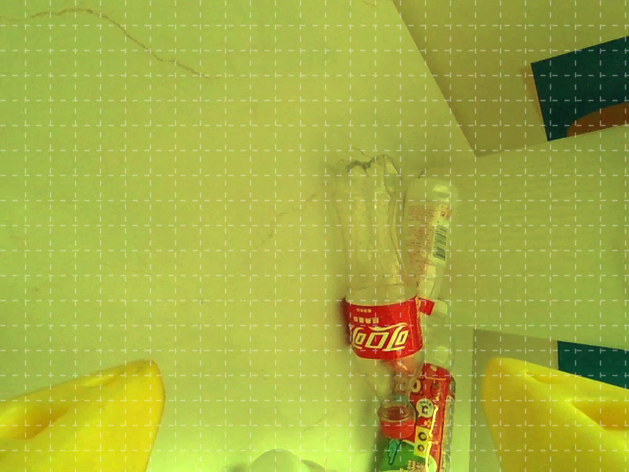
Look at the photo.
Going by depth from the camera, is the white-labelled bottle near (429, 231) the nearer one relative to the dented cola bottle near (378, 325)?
Nope
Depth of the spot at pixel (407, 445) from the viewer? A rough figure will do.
About 0.35 metres
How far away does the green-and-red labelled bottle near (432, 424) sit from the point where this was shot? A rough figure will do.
About 0.36 metres
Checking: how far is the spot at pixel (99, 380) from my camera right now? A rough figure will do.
About 0.08 metres
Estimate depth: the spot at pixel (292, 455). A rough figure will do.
About 0.22 metres
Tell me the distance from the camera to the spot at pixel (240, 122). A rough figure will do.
About 0.25 metres
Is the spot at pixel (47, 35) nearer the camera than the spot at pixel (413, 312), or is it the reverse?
The spot at pixel (47, 35)
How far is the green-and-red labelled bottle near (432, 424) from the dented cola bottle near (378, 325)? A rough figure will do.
About 0.13 metres
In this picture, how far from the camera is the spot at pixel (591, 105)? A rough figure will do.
About 0.62 metres
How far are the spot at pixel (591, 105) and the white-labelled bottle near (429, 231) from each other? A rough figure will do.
About 0.44 metres
